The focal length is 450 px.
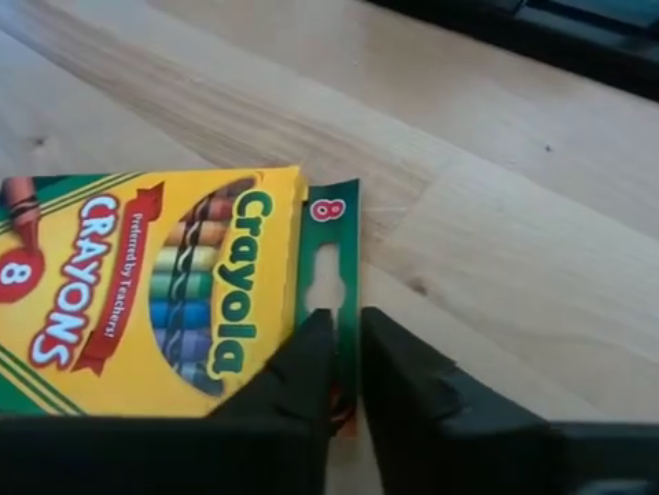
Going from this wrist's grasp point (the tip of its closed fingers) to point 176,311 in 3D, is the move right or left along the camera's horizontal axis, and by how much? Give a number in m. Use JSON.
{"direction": "left", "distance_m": 0.041}

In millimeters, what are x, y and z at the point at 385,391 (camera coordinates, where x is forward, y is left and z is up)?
(81, -10, -26)

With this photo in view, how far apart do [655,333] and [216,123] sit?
139mm

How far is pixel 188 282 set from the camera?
11.2 cm

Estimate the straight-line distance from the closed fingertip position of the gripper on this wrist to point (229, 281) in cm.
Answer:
3.1

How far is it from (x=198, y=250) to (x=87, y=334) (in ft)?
0.114

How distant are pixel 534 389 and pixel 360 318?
4.3cm

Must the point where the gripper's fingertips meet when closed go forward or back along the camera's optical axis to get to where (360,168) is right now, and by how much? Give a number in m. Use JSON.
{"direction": "forward", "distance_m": 0.028}

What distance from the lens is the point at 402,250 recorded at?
12.3 centimetres

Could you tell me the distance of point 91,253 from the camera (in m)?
0.119

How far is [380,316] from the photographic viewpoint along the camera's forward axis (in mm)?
102

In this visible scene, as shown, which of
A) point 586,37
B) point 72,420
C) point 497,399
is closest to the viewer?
point 72,420

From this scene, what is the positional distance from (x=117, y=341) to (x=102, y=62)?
5.01 inches

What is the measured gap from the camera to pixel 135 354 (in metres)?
0.104

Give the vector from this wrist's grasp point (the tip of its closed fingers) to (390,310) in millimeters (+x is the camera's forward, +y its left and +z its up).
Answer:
(6, -12, 4)

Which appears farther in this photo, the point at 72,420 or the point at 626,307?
the point at 626,307

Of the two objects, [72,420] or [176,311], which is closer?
[72,420]

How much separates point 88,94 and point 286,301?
0.411 ft

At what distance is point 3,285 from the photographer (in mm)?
117

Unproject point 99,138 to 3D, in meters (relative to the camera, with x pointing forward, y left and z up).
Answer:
(0.155, 0.083, 0.039)

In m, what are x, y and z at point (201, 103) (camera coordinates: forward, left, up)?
(0.158, 0.047, 0.052)

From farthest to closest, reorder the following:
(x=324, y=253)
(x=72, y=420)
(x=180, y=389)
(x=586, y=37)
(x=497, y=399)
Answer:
(x=586, y=37) > (x=324, y=253) > (x=180, y=389) > (x=497, y=399) > (x=72, y=420)

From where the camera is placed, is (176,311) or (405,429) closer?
(405,429)

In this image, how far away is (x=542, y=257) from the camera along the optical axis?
11.9cm

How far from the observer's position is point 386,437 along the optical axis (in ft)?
0.265

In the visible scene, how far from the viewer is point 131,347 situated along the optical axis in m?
0.105
